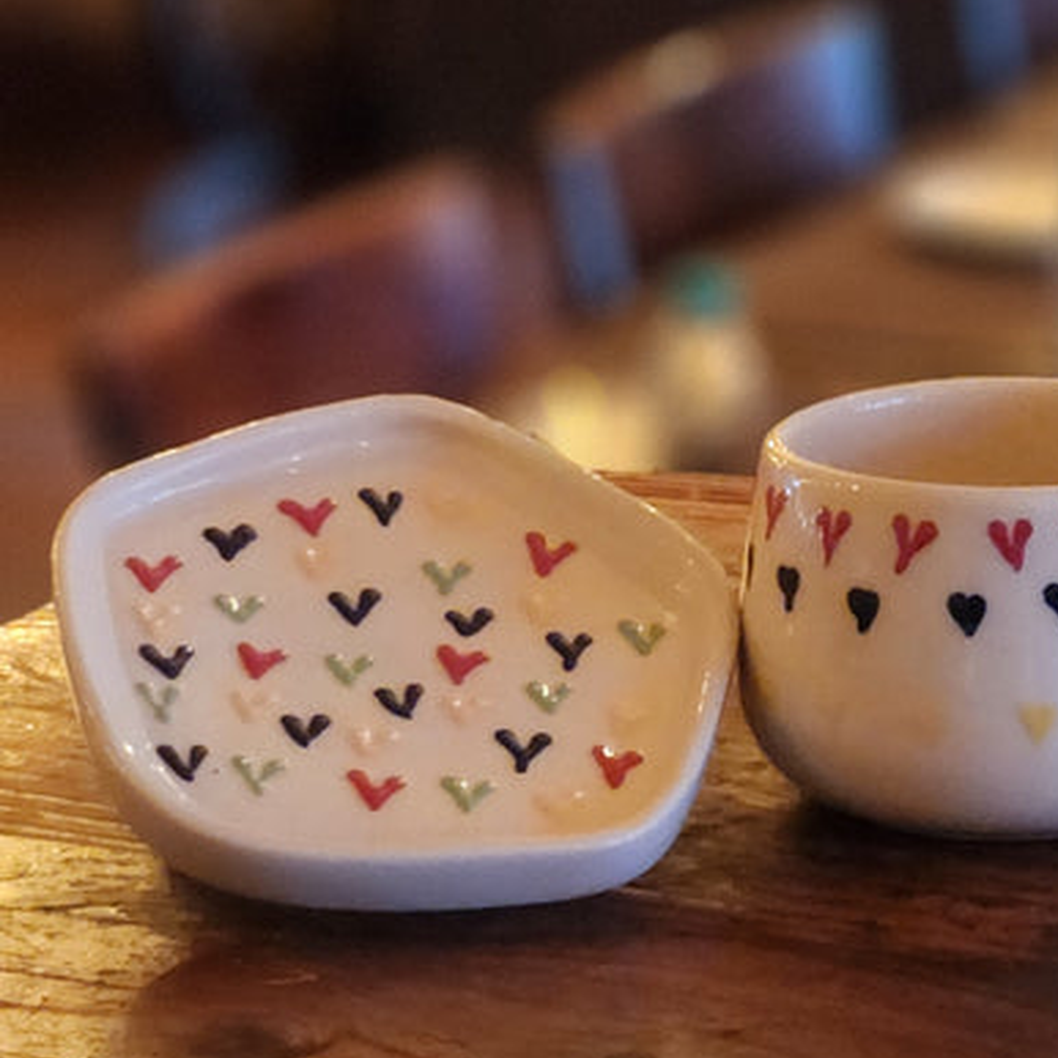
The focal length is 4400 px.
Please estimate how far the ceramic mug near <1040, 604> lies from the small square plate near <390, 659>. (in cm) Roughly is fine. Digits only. 12
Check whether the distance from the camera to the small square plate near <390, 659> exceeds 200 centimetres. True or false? false
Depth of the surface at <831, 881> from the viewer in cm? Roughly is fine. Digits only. 77
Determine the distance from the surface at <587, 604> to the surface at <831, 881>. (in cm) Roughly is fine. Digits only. 8
